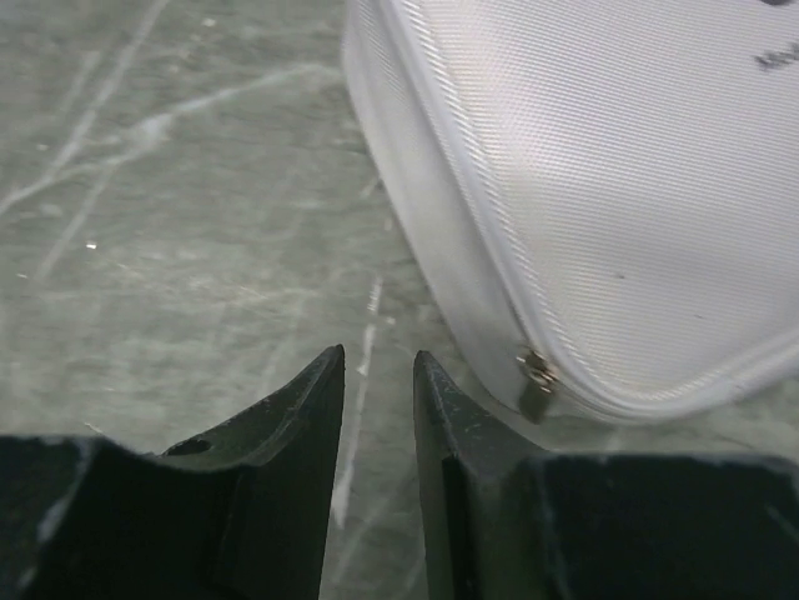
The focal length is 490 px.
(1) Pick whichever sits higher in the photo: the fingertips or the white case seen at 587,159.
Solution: The white case seen at 587,159
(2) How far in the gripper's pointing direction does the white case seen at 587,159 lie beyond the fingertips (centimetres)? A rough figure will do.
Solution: 4 cm
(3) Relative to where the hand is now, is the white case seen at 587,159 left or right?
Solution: Right
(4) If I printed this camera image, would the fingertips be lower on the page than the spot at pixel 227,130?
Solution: Yes
